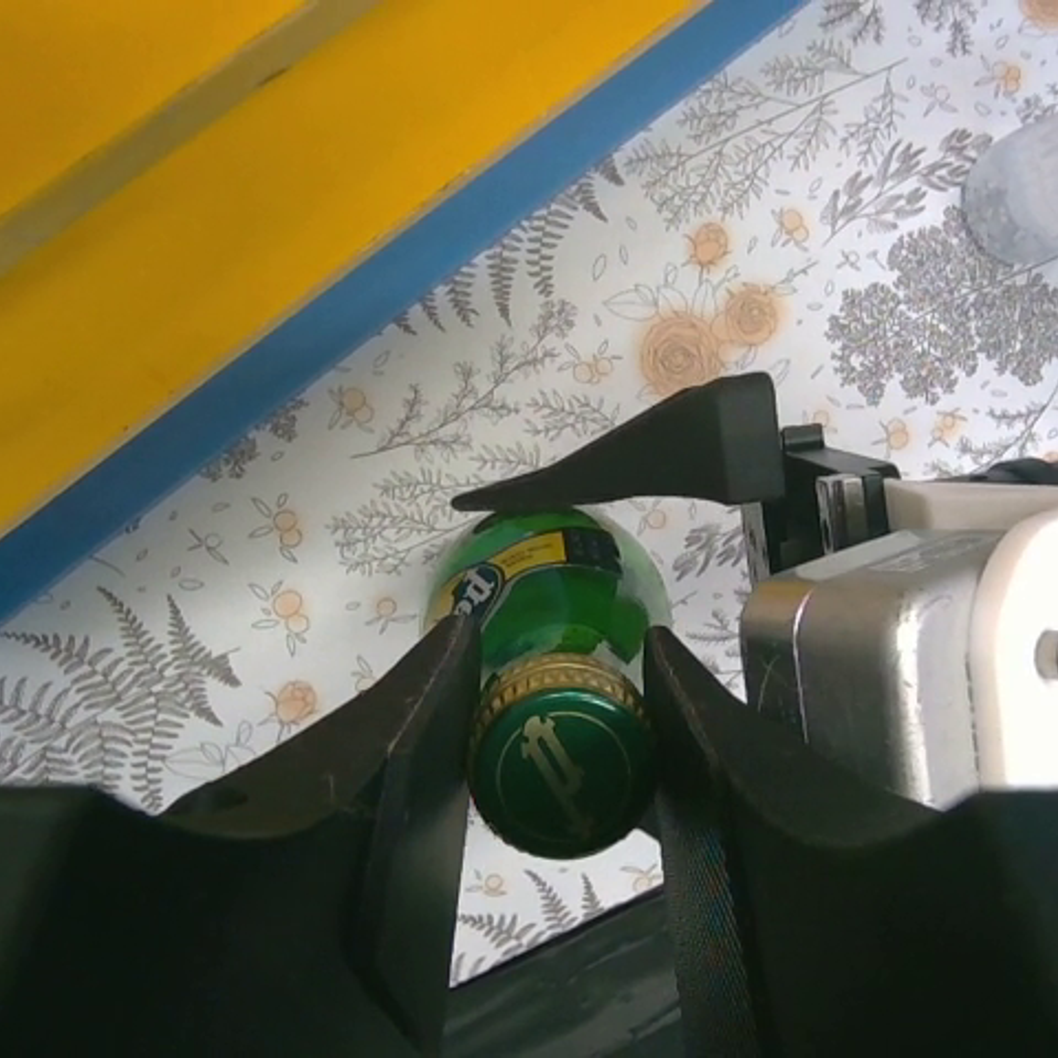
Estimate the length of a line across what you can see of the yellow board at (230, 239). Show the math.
Real size ≈ 5.0 cm
Edges: (168, 157), (285, 312)
Apparent size = sqrt((285 - 168)^2 + (312 - 157)^2) = 194 px
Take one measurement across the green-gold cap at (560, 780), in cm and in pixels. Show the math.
Real size ≈ 2.9 cm
Edges: (560, 653), (560, 858)
Apparent size = 858 - 653 = 205 px
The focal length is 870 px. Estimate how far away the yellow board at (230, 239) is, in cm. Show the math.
Distance from the camera = focal length * real size / apparent size = 870 * 5.0 / 194 = 22.4 cm
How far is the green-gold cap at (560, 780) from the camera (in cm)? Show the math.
Distance from the camera = focal length * real size / apparent size = 870 * 2.9 / 205 = 12.3 cm
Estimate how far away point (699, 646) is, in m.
0.421
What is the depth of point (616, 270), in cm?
40.3
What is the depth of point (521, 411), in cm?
39.7
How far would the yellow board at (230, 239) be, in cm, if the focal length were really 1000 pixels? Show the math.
Distance from the camera = focal length * real size / apparent size = 1000 * 5.0 / 194 = 25.8 cm
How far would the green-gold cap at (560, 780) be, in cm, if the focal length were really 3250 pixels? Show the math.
Distance from the camera = focal length * real size / apparent size = 3250 * 2.9 / 205 = 46.0 cm
